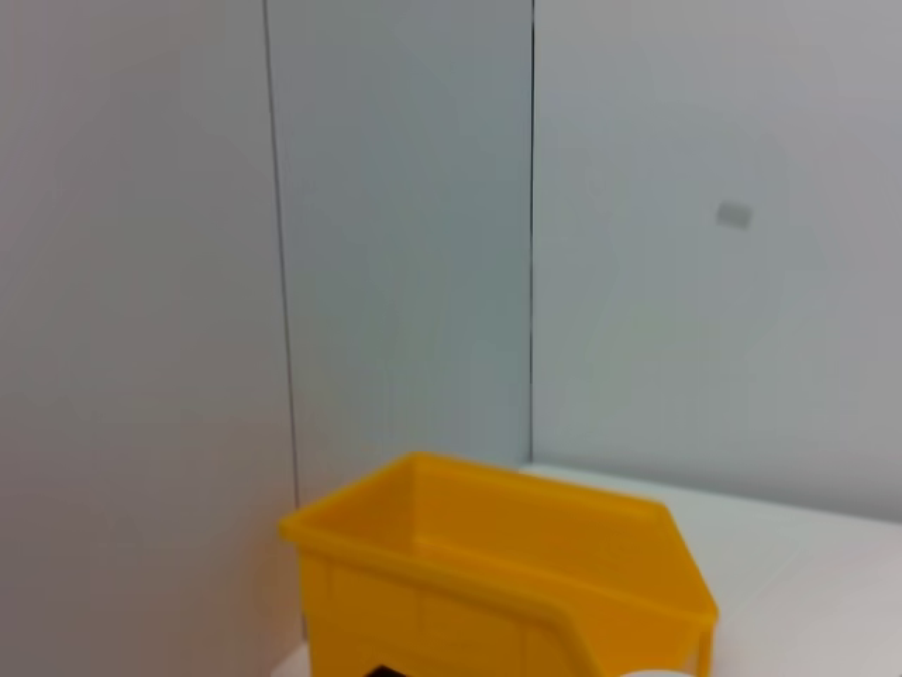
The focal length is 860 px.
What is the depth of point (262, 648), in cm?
57.1
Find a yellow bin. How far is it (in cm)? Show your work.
Location: (612, 577)
Edges: (300, 564), (694, 564)
Apparent size = 694 - 300 = 394 px
Real size ≈ 22.8 cm
Distance from the camera = focal length · real size / apparent size = 860 · 22.8 / 394 = 49.8 cm
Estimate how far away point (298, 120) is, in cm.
53.4
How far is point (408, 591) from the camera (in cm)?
45.8
